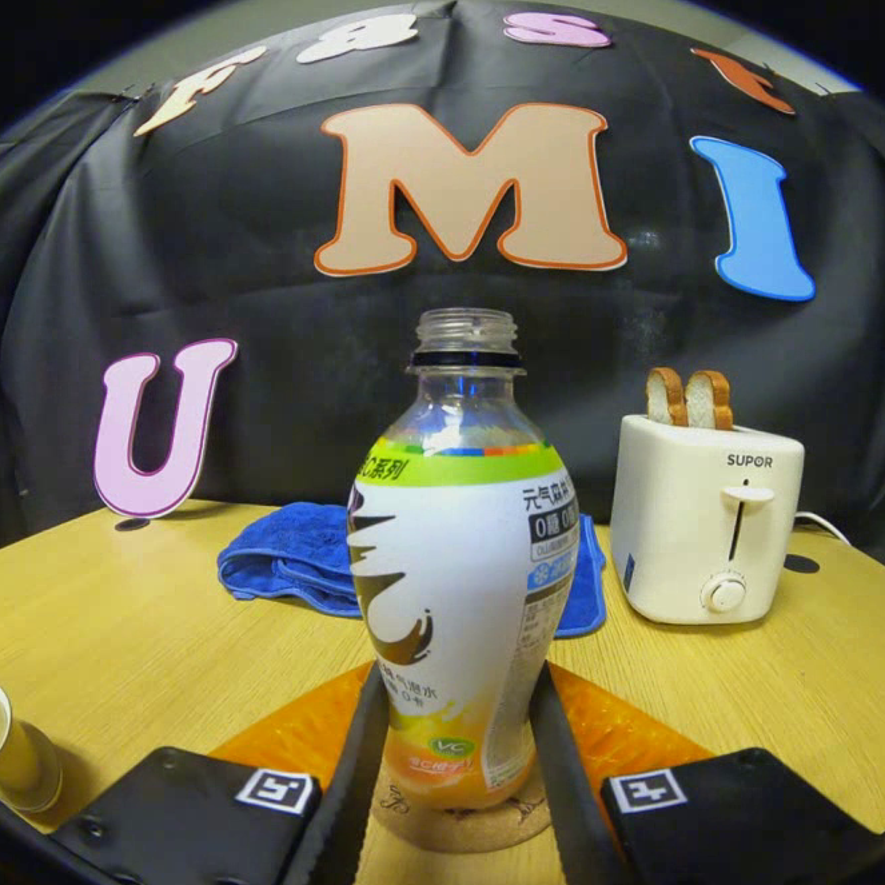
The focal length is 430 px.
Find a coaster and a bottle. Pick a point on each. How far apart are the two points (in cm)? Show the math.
Coaster: pixel (394, 809), depth: about 14.1 cm
Bottle: pixel (459, 539), depth: about 9.0 cm
Offset in the image plane: about 15.8 cm
Depth offset = 14.1 - 9.0 = 5.1 cm
Total distance = sqrt(offset in the image plane^2 + depth offset^2) = sqrt(15.8^2 + 5.1^2) = 16.6 cm
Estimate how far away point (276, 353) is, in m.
0.54
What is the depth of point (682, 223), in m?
0.43
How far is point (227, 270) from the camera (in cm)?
49.0
